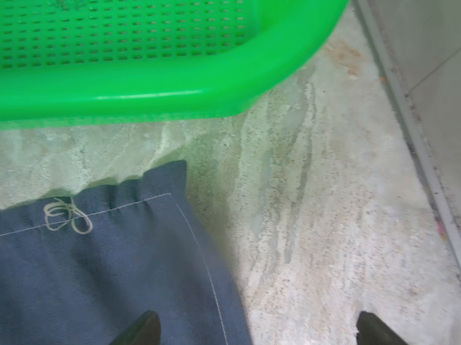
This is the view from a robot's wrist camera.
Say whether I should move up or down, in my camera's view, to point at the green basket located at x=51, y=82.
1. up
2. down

1.

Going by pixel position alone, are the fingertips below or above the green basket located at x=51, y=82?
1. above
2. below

2.

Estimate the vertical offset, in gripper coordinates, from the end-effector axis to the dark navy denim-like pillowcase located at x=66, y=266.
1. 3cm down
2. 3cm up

1.

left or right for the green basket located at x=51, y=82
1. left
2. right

1.

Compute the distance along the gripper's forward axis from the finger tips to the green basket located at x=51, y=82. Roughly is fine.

2cm

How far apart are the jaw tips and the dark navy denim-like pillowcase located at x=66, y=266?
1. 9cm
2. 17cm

2.

